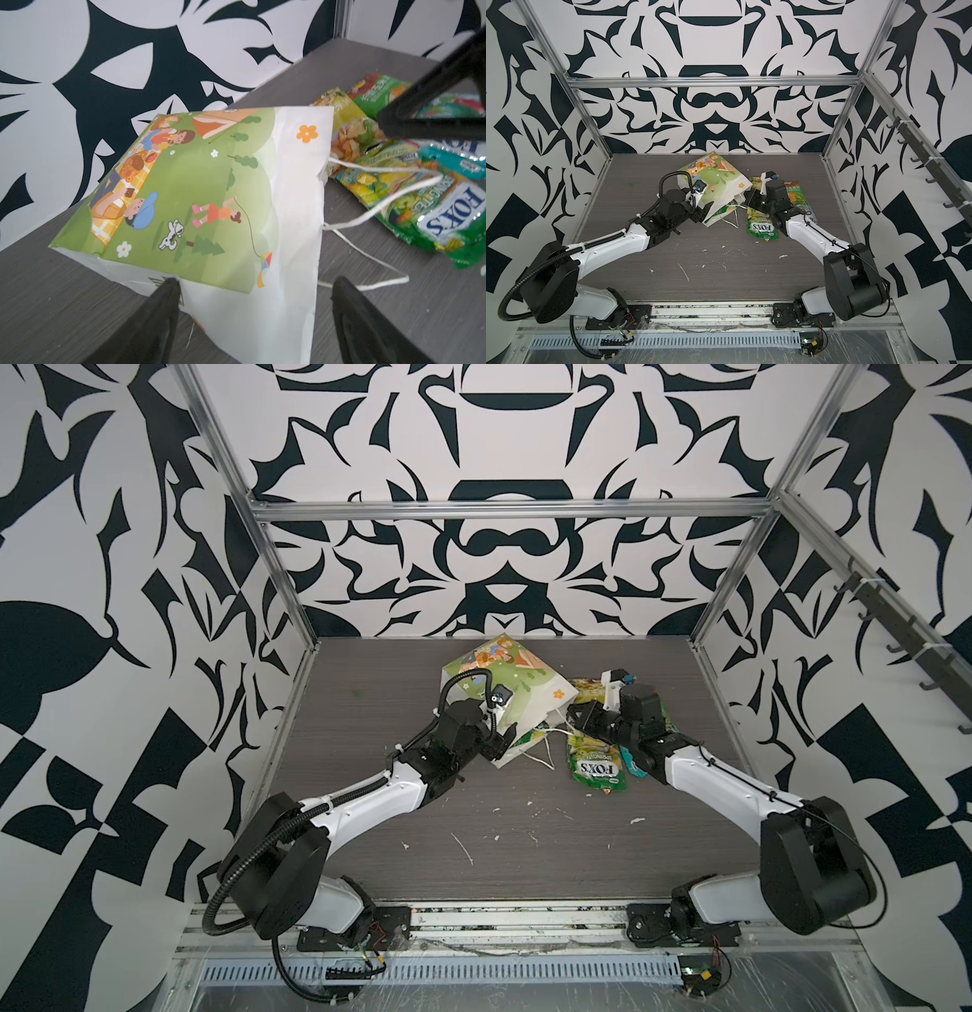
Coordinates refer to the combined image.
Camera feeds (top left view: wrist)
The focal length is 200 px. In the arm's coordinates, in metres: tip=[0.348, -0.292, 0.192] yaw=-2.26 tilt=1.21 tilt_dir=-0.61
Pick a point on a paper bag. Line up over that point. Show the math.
Paper bag: at (201, 194)
Spot straight below the gripper: (277, 328)
Gap right in the image: about -0.065 m
Gap up in the image: about 0.103 m
Image right, in the arm's axes = (cos(yaw), sin(yaw)) = (cos(-2.26), sin(-2.26)) = (-0.636, -0.772)
Image up, in the arm's axes = (-sin(yaw), cos(yaw)) = (0.772, -0.636)
Move = gap right * image right + gap up * image up = -0.065 * (-0.636, -0.772) + 0.103 * (0.772, -0.636) = (0.121, -0.015) m
Goal = tip + move = (0.348, -0.292) + (0.121, -0.015) = (0.469, -0.307) m
Length of the move = sqrt(0.121^2 + (-0.015)^2) = 0.122 m
Lined up already (within 0.02 m)? 0.122 >= 0.02, so no
